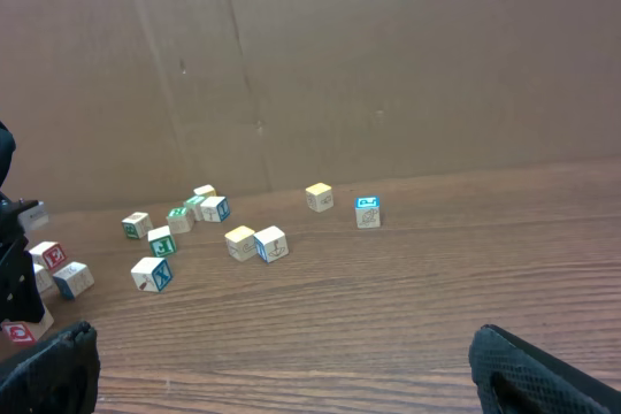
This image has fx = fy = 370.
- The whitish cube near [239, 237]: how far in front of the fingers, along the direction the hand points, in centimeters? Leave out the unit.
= 33.5
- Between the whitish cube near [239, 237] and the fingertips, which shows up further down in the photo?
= the fingertips
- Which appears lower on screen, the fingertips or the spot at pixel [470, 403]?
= the spot at pixel [470, 403]
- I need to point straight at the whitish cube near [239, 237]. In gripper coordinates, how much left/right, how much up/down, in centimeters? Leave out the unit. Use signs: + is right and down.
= [-6.9, 15.9]
